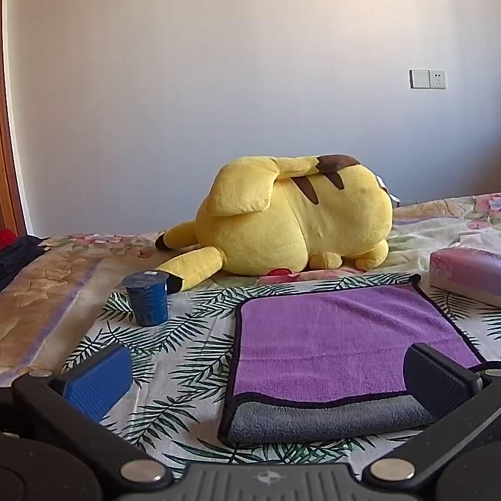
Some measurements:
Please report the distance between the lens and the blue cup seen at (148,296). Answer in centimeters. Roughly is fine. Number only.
56
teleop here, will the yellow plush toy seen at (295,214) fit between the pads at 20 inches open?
Yes
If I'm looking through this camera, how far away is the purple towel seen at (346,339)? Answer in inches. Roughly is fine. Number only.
20
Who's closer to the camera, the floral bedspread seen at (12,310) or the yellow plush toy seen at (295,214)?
floral bedspread
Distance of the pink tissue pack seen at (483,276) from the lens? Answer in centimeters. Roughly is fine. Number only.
55
